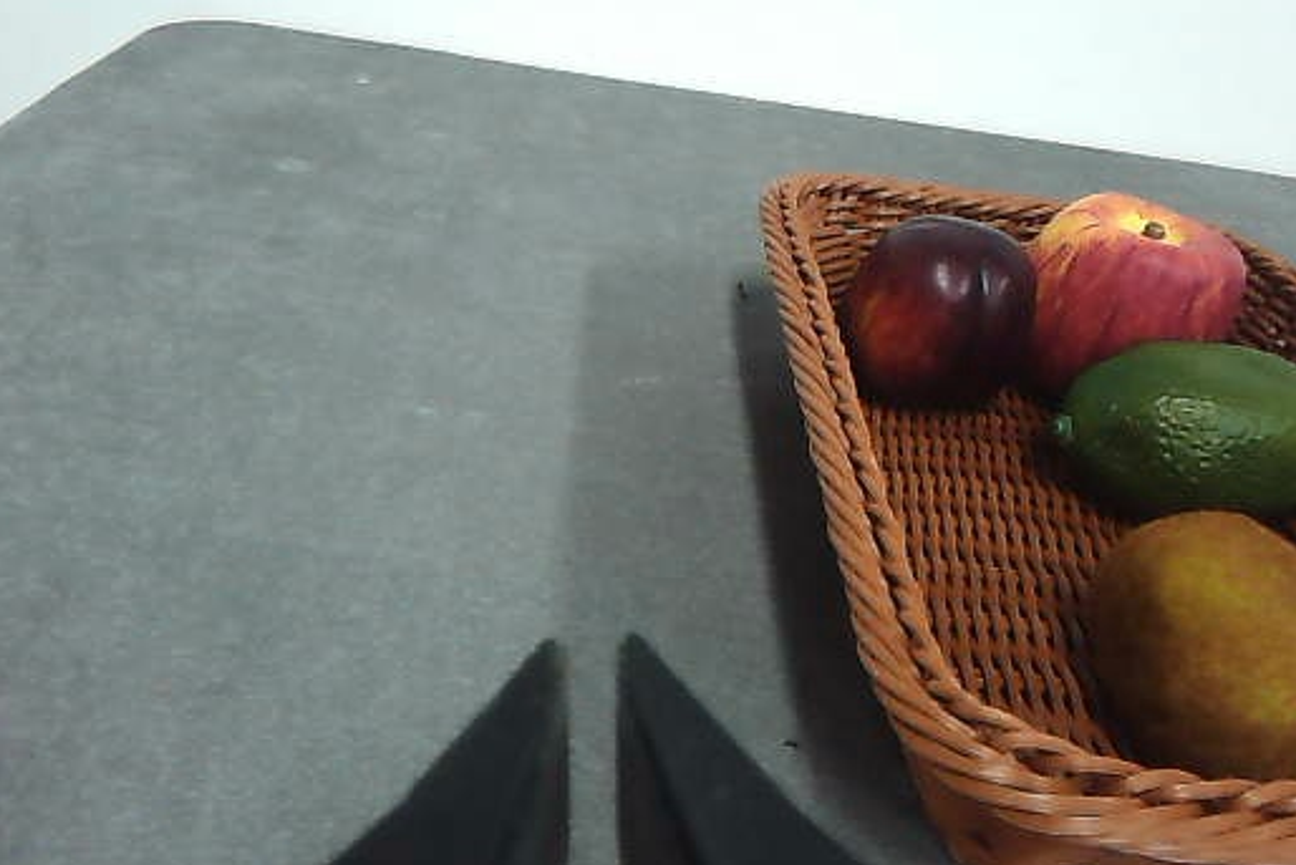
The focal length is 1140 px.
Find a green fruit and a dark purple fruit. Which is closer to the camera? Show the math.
Green fruit: pixel (1198, 424), depth ≈ 32.9 cm
Dark purple fruit: pixel (939, 308), depth ≈ 36.3 cm
Compare the depths: 32.9 < 36.3
Answer: green fruit
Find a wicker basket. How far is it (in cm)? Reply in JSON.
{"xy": [956, 737], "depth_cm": 20.0}
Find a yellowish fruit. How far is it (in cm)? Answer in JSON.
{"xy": [1236, 641], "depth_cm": 24.8}
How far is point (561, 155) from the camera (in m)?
0.587
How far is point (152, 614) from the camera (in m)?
0.280
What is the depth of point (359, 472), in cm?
33.9
